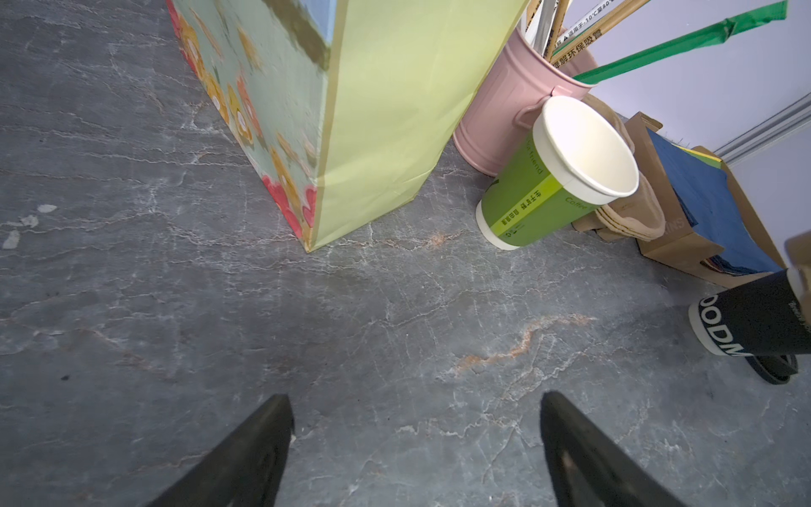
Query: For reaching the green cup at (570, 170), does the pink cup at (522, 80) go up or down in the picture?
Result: down
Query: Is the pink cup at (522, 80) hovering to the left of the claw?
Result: no
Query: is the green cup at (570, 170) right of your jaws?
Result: yes
